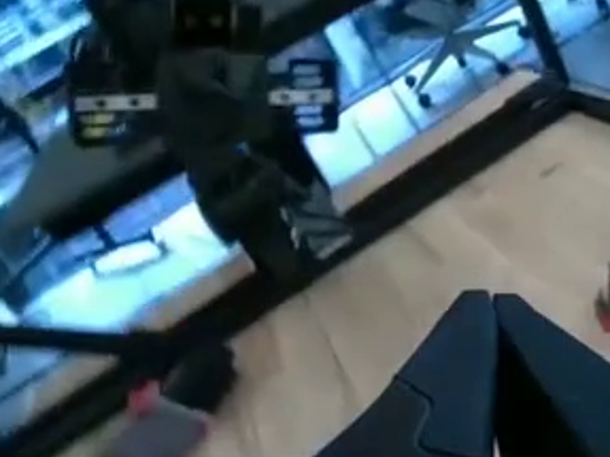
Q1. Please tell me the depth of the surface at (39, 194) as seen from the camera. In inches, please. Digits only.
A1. 44.1

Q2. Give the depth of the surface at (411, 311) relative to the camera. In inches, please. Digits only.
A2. 24.1

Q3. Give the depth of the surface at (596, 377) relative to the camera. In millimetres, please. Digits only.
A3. 71

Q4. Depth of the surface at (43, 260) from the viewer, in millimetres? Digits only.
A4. 3418

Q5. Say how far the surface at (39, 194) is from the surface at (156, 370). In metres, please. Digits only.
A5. 0.489

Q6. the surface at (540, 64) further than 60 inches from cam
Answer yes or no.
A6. Yes

